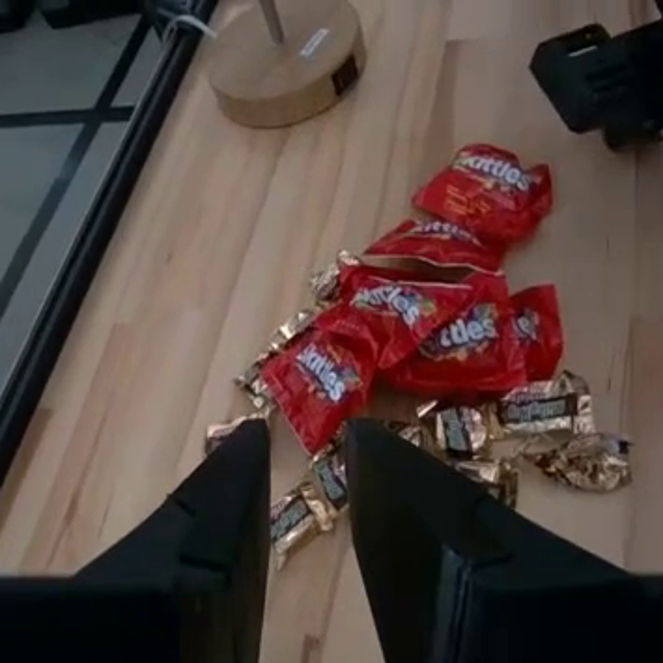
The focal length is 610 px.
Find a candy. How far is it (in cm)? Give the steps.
Pixel: (486, 195)
Opposite edges: (446, 168), (540, 217)
Size in the image = √((540 − 446)² + (217 − 168)²) = 106 px
Actual size ≈ 7.1 cm
Depth = focal length × actual size / size in the image = 610 × 7.1 / 106 = 40.9 cm
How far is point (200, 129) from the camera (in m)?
0.553
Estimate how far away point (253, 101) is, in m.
0.504
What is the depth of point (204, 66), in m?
0.545
